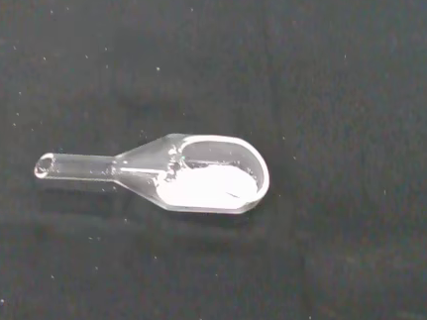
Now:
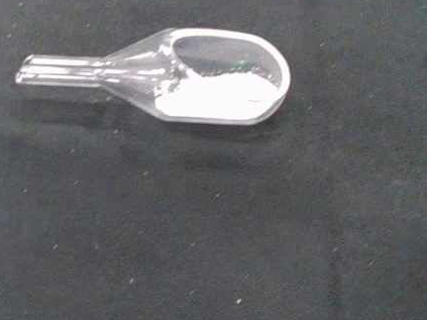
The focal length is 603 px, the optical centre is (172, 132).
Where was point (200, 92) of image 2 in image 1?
[198, 187]
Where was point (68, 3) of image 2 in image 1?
[64, 92]
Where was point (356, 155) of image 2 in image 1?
[318, 237]
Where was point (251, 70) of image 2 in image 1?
[235, 167]
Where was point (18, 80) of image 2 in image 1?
[39, 175]
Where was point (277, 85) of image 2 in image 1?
[258, 181]
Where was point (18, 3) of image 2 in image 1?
[17, 91]
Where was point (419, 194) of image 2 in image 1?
[366, 269]
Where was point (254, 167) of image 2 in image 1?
[242, 250]
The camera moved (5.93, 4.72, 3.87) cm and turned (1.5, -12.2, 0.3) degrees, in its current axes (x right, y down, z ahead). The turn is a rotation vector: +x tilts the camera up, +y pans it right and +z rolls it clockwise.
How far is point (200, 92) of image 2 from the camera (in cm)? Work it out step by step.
Same point in image 1: (198, 187)
Lens distortion: small
With the camera's turn undone = (198, 187) rotated by (-1.5, 12.2, -0.3) degrees = (330, 205)
Shift in x = 330 - 200 = 130 px
Pixels from centre = 330 - 172 = 158 px
Depth = (focal length * move right - pixels from centre * move ahead) / shift = (603 * 5.93 - 158 * 3.87) / 130 = (3575.79 - 611.46) / 130 = 2964.33 / 130 = 22.8 cm
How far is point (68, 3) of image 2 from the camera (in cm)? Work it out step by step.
Same point in image 1: (64, 92)
Lens distortion: small
With the camera's turn undone = (64, 92) rotated by (-1.5, 12.2, -0.3) degrees = (193, 109)
Shift in x = 193 - 68 = 125 px
Pixels from centre = 193 - 172 = 21 px
Depth = (focal length * move right - pixels from centre * move ahead) / shift = (603 * 5.93 - 21 * 3.87) / 125 = (3575.79 - 81.27) / 125 = 3494.52 / 125 = 28.0 cm
